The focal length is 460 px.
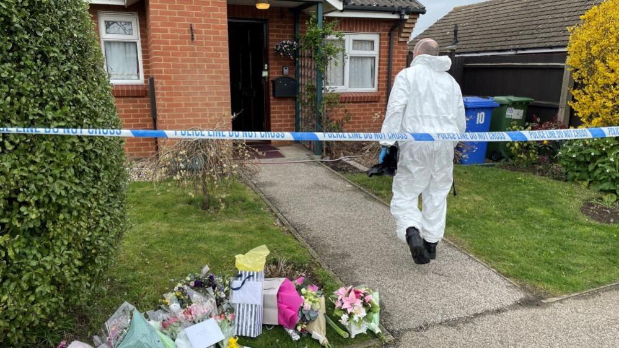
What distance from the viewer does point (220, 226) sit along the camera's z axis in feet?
16.1

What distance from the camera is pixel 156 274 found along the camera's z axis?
3.78m

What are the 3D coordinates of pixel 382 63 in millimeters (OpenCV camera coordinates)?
(1568, -2372, 9766)

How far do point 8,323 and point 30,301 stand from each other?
139mm

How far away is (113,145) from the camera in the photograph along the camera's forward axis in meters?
2.89

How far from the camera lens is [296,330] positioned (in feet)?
9.96

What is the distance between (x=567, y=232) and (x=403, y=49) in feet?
19.4

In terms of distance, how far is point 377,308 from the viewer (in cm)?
312

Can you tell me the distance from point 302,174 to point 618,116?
4719 mm

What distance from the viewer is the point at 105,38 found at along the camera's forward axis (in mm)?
7781

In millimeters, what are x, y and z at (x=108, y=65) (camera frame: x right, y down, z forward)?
(-3472, -1881, 7875)

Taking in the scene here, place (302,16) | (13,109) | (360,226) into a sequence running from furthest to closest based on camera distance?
(302,16) > (360,226) > (13,109)

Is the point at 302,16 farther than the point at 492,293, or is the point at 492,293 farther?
the point at 302,16

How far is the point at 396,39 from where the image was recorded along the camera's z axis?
31.9 feet

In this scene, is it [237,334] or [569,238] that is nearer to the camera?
[237,334]

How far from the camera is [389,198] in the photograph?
20.2 ft

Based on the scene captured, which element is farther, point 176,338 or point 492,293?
point 492,293

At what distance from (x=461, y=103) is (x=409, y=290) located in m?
1.74

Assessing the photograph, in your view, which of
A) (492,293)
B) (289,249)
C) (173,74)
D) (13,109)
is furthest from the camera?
(173,74)

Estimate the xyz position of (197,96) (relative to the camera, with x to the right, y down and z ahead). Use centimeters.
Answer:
(-180, -124, 731)

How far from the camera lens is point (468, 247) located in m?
4.57

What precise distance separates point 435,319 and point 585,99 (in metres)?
5.52

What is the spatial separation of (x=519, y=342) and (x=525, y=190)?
4.07 meters
